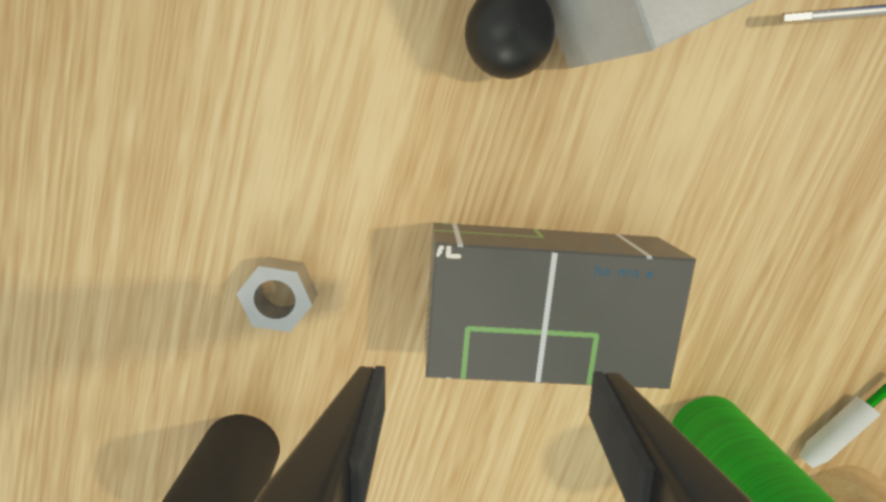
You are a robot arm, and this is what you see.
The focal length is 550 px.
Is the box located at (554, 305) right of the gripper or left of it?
right

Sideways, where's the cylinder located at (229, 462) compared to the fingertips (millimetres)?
left 95 mm

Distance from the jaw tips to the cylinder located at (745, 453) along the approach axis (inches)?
approximately 2.6 in

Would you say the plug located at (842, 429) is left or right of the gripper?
right

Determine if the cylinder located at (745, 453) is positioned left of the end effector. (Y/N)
N

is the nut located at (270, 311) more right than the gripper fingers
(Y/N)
N

